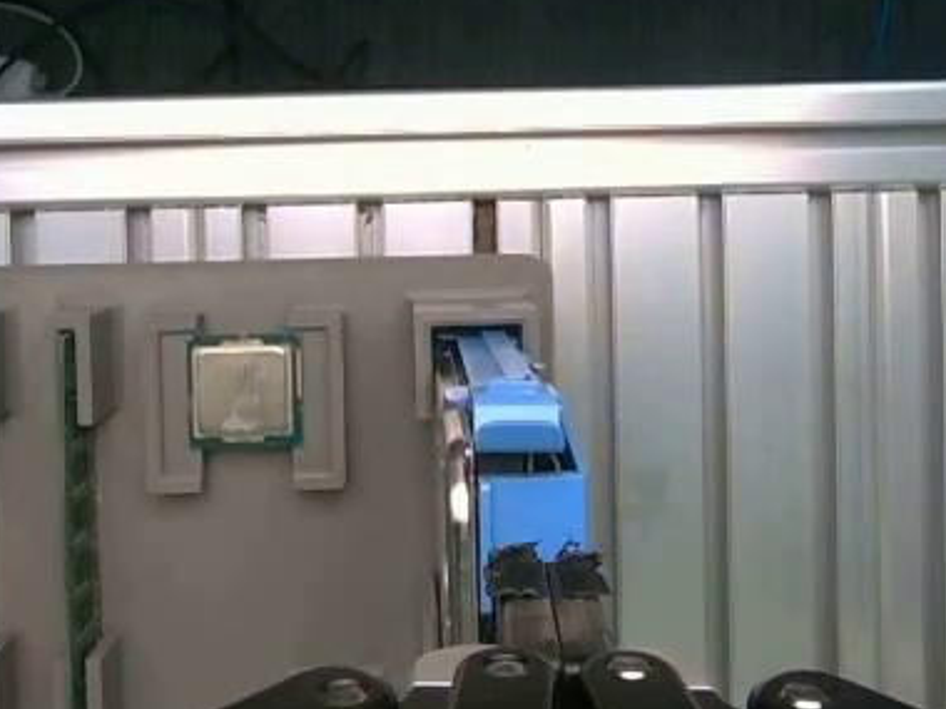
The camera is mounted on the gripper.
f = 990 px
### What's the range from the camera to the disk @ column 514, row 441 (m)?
Approximately 0.182 m.

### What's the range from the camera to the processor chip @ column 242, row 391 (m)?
Approximately 0.320 m.

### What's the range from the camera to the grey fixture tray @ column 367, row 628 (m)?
Approximately 0.334 m.

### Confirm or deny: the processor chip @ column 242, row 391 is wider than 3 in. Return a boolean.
False

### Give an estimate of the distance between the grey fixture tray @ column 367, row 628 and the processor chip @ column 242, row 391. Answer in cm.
Approximately 9.3 cm.

